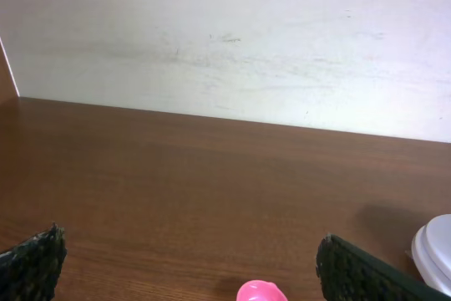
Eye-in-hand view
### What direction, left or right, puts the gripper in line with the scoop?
Right, as far as I can tell.

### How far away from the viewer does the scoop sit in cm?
It's about 24.0 cm away.

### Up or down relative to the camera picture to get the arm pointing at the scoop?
Nudge it down.

